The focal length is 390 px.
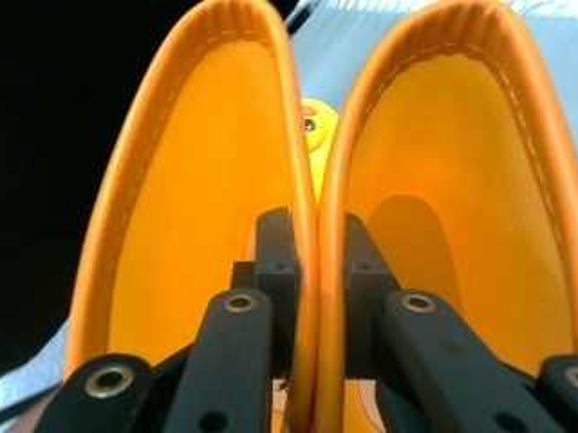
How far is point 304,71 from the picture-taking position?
738mm

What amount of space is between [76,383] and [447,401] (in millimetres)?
51

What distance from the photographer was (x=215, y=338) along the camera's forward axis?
6.2cm

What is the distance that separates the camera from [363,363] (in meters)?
0.08

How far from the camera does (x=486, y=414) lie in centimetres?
4.9

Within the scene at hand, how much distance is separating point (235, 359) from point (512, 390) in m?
0.04

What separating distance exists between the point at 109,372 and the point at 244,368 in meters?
0.02

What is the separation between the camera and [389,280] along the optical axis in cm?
8.0

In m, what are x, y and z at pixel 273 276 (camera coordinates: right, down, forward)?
(-0.003, 0.012, 0.080)

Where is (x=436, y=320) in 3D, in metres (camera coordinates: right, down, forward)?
(0.025, 0.017, 0.067)

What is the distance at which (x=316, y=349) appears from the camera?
82mm

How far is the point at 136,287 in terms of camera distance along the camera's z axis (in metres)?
0.17

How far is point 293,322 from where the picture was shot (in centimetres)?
8.3

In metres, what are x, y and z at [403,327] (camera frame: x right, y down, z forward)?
(0.019, 0.018, 0.065)

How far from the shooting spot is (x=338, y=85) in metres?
0.68

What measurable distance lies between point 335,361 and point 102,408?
45mm
